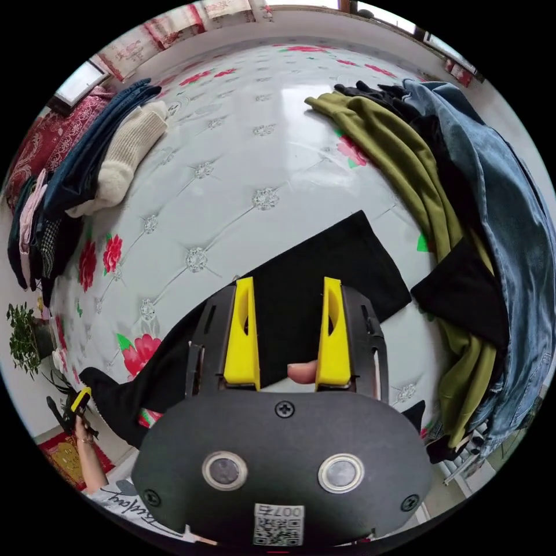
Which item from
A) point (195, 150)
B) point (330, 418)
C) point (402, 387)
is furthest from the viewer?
point (195, 150)

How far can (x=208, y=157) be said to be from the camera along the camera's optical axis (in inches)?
8.04

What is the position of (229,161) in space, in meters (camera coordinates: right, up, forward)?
(-0.075, 0.184, 0.200)

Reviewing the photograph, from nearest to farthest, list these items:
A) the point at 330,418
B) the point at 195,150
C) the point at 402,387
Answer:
the point at 330,418 → the point at 402,387 → the point at 195,150

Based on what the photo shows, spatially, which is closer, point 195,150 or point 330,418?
point 330,418

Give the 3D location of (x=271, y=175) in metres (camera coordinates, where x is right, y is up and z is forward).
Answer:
(-0.010, 0.146, 0.192)

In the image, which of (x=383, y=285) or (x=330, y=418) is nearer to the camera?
(x=330, y=418)

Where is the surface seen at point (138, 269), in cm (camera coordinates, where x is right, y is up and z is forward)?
(-23.1, 2.2, 20.7)

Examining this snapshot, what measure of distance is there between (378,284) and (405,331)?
76 millimetres

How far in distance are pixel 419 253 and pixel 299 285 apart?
0.572 feet

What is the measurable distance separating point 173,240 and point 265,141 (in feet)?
0.674

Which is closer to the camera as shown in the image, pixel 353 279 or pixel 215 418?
pixel 215 418

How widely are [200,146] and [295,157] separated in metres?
0.175

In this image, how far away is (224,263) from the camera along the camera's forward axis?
0.628 ft

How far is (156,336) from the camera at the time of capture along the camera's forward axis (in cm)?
19.7

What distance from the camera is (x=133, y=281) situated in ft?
0.679

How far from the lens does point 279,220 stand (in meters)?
0.188

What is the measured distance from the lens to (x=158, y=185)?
0.212 m

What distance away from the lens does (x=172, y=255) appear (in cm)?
20.0

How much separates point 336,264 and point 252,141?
0.756 feet

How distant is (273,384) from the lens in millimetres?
176

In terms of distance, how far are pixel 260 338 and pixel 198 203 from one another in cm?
20.2

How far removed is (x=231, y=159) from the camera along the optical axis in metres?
0.199
